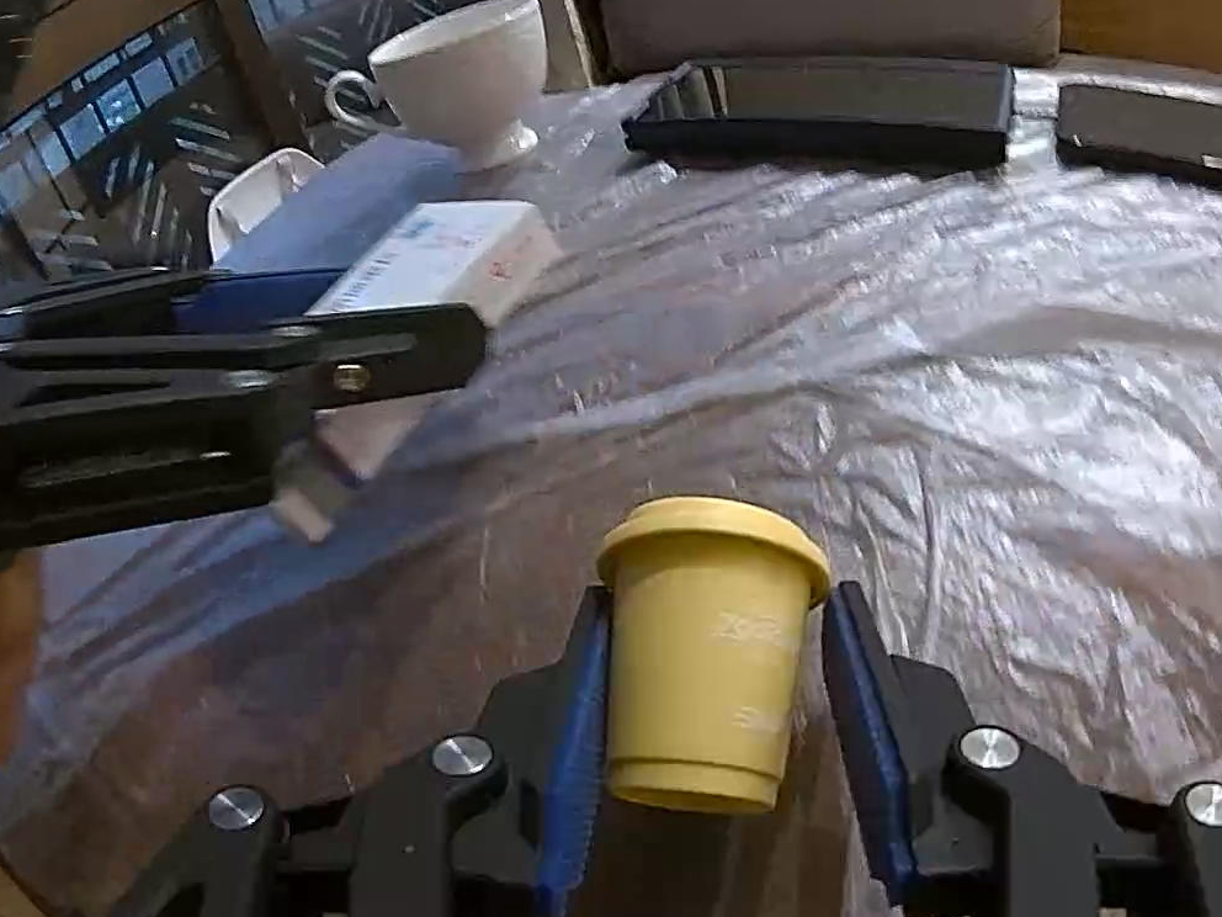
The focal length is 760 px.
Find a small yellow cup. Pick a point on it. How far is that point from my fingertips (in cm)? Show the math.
Where the fingertips would meet: pixel (731, 639), depth ≈ 12.9 cm
Small yellow cup: pixel (707, 660), depth ≈ 10.1 cm
Ahead = object depth − fingertip depth = 10.1 − 12.9 = -2.8 cm
Right of the fingertips ≈ -0.3 cm
Down from the fingertips ≈ -0.5 cm
Distance = √(ahead² + right² + down²) = √((-2.8)² + (-0.3)² + (-0.5)²) = 2.9 cm
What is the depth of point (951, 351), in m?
0.185
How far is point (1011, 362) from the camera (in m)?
0.178
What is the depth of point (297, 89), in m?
1.109
